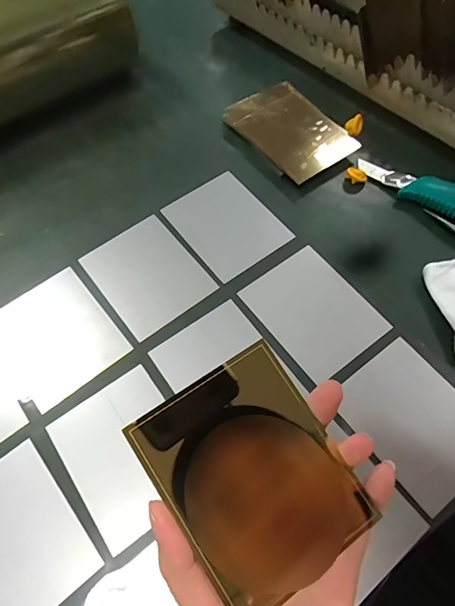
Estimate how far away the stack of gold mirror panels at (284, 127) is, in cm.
42.9
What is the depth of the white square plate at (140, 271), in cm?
36.3
